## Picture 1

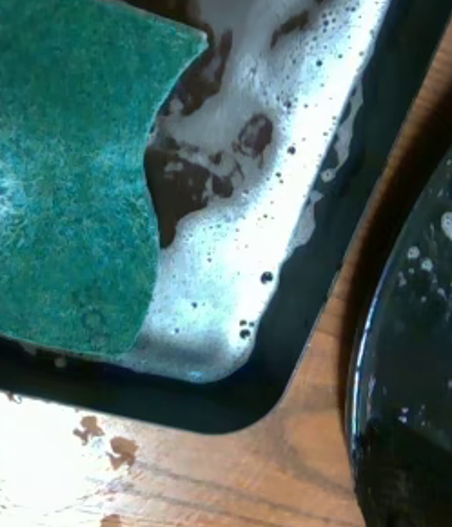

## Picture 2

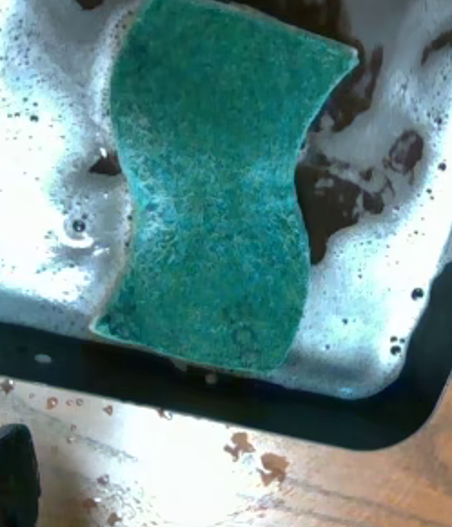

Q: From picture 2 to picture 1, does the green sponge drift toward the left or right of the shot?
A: left
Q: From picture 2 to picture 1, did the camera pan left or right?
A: right
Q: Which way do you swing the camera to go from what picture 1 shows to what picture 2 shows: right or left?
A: left
